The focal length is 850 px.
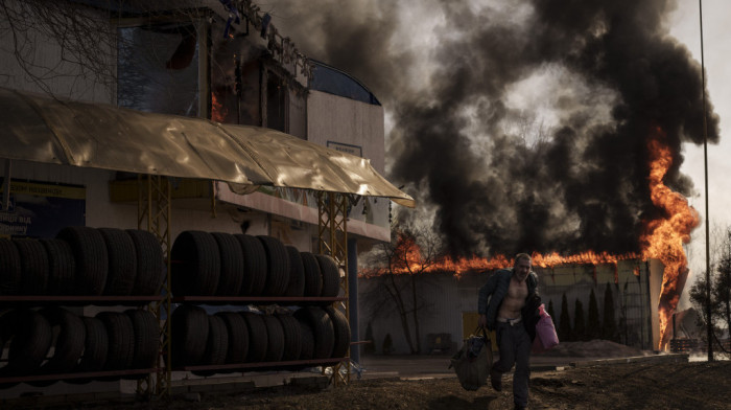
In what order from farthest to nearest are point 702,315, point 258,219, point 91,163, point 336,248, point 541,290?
point 541,290 → point 702,315 → point 258,219 → point 336,248 → point 91,163

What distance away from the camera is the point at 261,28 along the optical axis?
19.0 m

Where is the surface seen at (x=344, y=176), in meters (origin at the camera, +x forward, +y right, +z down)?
(13.13, -0.33, -0.44)

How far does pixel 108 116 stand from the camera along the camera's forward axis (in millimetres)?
10898

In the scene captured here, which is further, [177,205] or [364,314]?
[364,314]

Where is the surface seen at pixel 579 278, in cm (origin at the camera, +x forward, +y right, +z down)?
(4078, 1023, 353)

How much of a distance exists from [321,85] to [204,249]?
15.1 meters

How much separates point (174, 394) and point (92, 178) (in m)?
5.66

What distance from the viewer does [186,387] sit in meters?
13.0

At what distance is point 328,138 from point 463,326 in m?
20.9

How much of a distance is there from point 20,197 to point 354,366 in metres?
8.07

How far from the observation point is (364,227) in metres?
26.0

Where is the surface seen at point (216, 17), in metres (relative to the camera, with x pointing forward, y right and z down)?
(17.44, -3.05, -3.84)

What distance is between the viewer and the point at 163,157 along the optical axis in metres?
10.6

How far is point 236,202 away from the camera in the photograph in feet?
55.4

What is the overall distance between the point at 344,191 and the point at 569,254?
37582 mm

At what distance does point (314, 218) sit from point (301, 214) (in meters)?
0.91

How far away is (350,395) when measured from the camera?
10.9 m

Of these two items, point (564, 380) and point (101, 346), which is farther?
point (564, 380)

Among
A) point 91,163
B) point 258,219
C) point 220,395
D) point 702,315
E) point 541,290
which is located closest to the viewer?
point 91,163

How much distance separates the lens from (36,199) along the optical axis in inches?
566

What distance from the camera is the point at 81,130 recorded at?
33.2ft

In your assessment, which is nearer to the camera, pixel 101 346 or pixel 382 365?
pixel 101 346
